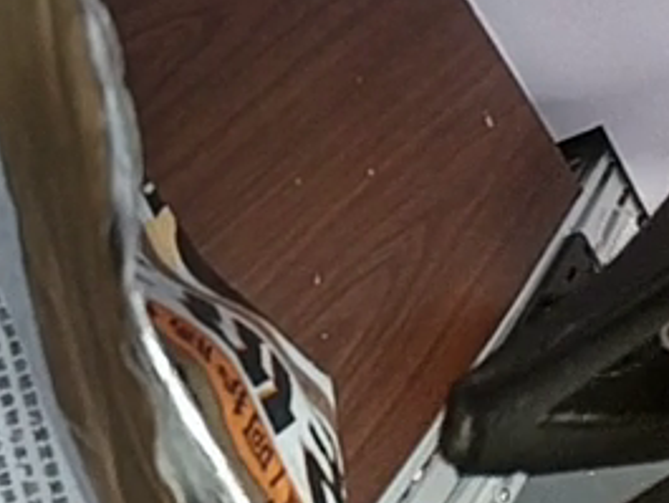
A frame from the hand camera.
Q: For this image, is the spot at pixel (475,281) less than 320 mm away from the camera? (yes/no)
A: No.
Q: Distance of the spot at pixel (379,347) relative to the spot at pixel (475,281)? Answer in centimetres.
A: Estimated: 10.8 cm.
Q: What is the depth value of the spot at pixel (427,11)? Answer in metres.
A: Approximately 0.619 m.
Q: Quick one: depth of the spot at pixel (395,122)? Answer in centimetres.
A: Looks like 56.1 cm.
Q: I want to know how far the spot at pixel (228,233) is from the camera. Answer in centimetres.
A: Estimated at 45.0 cm.
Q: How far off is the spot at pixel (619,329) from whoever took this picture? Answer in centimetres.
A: 11.7 cm.
